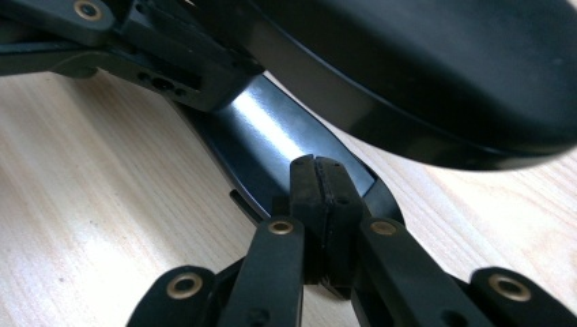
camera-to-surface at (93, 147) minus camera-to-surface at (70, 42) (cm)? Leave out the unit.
6.2
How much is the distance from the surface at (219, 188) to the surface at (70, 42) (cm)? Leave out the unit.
7.4
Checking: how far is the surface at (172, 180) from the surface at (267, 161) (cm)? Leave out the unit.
4.3
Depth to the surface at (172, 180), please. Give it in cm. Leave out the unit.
12.6
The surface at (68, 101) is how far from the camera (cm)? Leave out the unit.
13.7
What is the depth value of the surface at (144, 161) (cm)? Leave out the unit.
12.9
